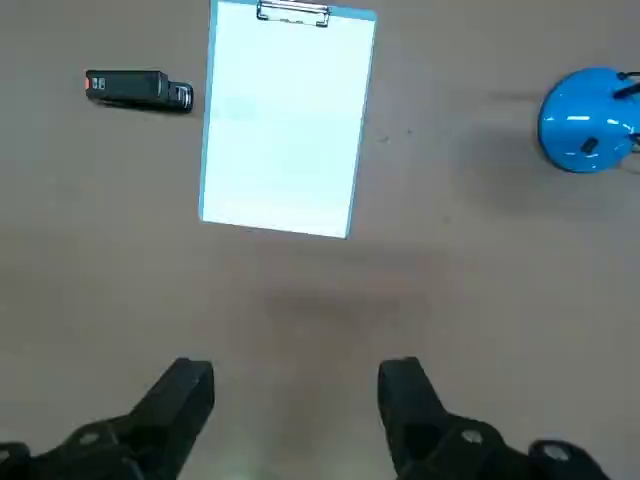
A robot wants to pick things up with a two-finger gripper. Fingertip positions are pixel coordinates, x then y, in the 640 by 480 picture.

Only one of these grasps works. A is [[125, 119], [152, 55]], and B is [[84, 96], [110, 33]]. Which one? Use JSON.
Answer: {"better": "A", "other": "slips"}

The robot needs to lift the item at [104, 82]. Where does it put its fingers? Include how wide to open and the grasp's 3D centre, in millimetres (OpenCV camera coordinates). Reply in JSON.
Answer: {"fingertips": [[133, 66], [134, 110]], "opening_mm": 54, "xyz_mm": [-242, -199, 491]}

